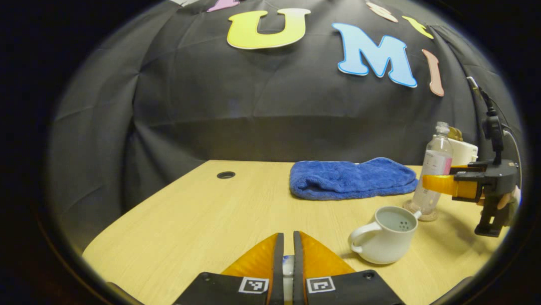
Who is nearer to the camera, the point at (366, 262) or the point at (341, 212)?
Measured from the camera, the closer of the point at (366, 262) and the point at (341, 212) is the point at (366, 262).
Give me the range from the camera to the point at (392, 149).
The distance between the lens and the point at (392, 149) is 50.9 centimeters.
which is nearer, the point at (221, 79) or the point at (359, 279)
Depth-wise, of the point at (221, 79) and the point at (359, 279), the nearer is the point at (359, 279).
What's the depth of the point at (260, 98) in this frame?
The scene depth at the point at (260, 98) is 53.8 centimeters.
